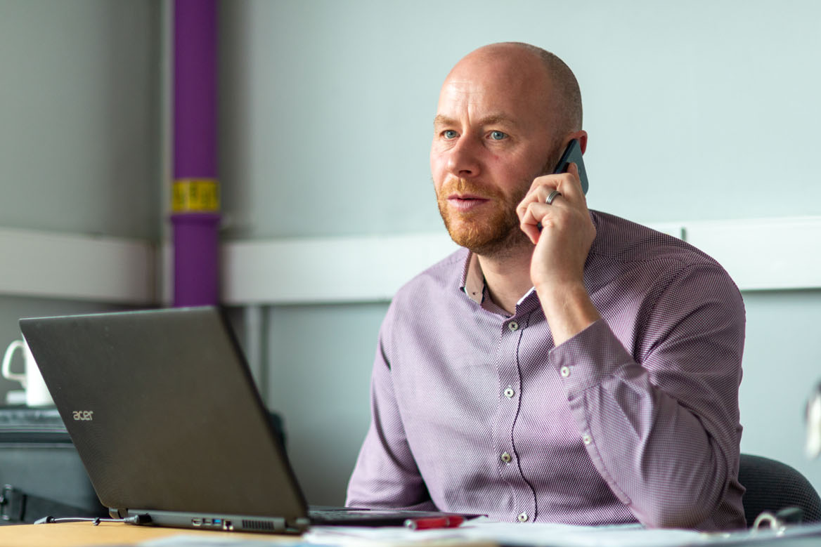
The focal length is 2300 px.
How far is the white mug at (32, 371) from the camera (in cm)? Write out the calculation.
Edges: (13, 341), (44, 406)
True size across the view ≈ 12.9 cm
Size in the image = √((44 - 13)² + (406 - 341)²) = 72 px
Distance from the camera = focal length × true size / size in the image = 2300 × 12.9 / 72 = 412.1 cm
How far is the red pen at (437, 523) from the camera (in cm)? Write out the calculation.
Edges: (404, 524), (464, 520)
True size across the view ≈ 7.3 cm
Size in the image = √((464 - 404)² + (524 - 520)²) = 60 px
Distance from the camera = focal length × true size / size in the image = 2300 × 7.3 / 60 = 279.8 cm
